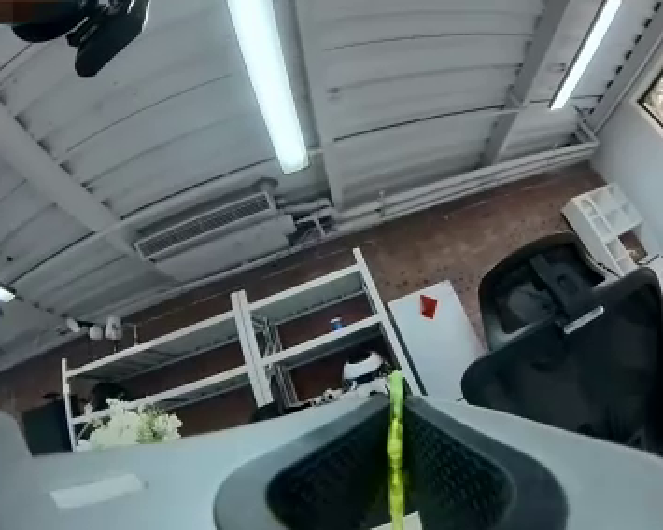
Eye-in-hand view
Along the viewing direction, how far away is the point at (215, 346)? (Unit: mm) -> ~2612 millimetres
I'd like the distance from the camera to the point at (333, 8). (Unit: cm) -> ~131.4 centimetres
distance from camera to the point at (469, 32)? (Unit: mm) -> ~1525 millimetres
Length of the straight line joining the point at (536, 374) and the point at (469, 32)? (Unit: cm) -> ~229.2 centimetres
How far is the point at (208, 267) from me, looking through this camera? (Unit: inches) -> ~108.9 inches
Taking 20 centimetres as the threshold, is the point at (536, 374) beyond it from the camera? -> yes
